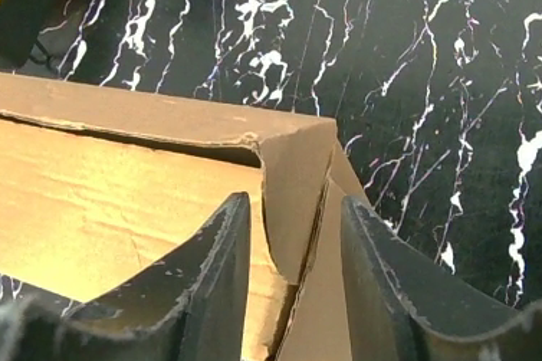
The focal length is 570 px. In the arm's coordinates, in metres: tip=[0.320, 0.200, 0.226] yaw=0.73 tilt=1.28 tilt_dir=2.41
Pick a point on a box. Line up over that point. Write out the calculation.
Box: at (59, 184)
Spot straight below the gripper: (420, 292)
Gap right in the image ≈ -0.107 m
Gap up in the image ≈ 0.026 m
Image right, in the arm's axes = (cos(yaw), sin(yaw)) = (cos(0.73), sin(0.73)) = (0.745, 0.667)
Image up, in the arm's axes = (-sin(yaw), cos(yaw)) = (-0.667, 0.745)
Move = gap right × image right + gap up × image up = -0.107 × (0.745, 0.667) + 0.026 × (-0.667, 0.745) = (-0.097, -0.052) m
Goal = tip + move = (0.320, 0.200) + (-0.097, -0.052) = (0.223, 0.148) m
Distance to move = √((-0.097)² + (-0.052)²) = 0.110 m
Lined up before the move (within 0.02 m)? 0.110 ≥ 0.02, so no
